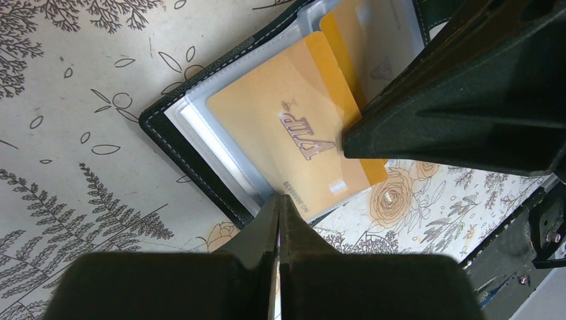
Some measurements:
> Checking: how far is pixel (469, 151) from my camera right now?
12.3 centimeters
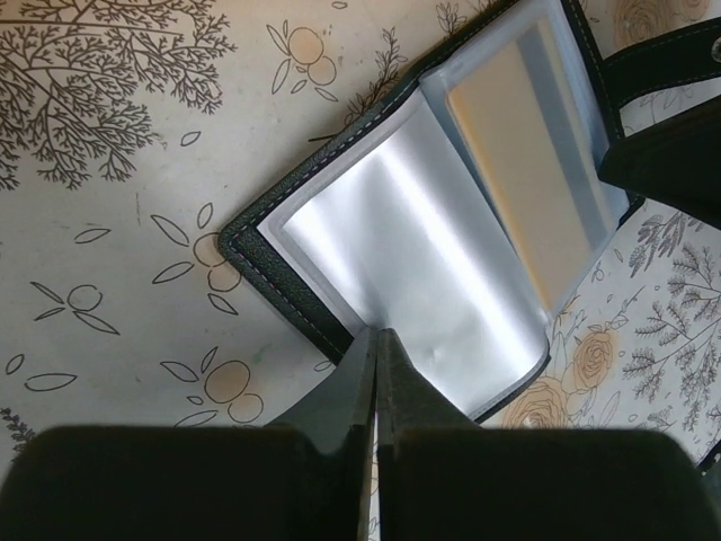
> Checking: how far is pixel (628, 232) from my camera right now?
21.0 centimeters
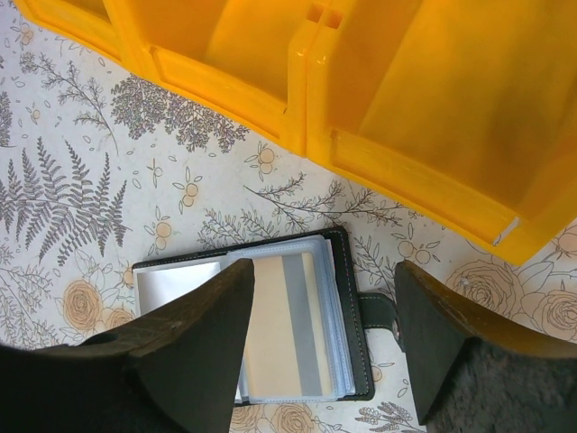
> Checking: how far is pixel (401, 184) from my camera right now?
18.5 centimeters
